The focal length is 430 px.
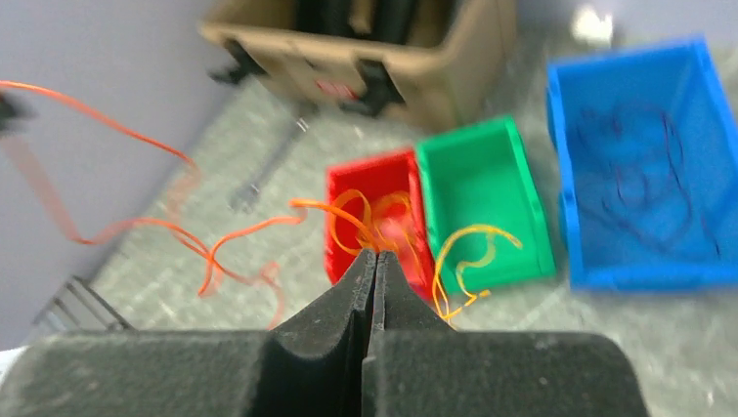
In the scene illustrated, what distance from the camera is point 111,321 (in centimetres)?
69.9

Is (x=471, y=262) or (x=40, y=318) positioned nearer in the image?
(x=471, y=262)

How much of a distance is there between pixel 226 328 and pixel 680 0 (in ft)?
2.431

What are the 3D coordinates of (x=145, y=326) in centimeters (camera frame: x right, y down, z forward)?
(-34.3, 18.1, 66.9)

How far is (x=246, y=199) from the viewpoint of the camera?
70.7 cm

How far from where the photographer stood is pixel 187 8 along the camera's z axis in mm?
778

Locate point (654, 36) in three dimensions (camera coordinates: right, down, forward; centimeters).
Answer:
(39.5, -23.8, 55.6)

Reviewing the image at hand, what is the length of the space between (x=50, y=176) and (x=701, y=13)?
96.6cm

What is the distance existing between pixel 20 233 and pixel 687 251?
0.923 m

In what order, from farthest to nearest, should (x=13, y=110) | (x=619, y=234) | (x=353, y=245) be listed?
1. (x=353, y=245)
2. (x=619, y=234)
3. (x=13, y=110)

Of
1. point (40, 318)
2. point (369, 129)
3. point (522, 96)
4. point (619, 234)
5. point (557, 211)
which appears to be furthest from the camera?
point (40, 318)

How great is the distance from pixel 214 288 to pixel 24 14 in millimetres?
466

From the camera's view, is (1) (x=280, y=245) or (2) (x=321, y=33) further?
(2) (x=321, y=33)

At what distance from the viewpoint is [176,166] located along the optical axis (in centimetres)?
86.0

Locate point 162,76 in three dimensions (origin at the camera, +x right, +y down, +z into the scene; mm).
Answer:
(-373, -239, 783)

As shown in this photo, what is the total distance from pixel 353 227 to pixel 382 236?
0.042 m

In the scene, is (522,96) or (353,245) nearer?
(353,245)

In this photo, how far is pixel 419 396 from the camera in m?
0.030

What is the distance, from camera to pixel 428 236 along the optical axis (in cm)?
46.8

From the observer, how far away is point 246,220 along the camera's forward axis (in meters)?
0.689

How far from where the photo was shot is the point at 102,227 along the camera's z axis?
0.787 metres

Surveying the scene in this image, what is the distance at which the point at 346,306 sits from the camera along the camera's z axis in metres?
0.091

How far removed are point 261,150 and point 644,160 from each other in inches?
22.98
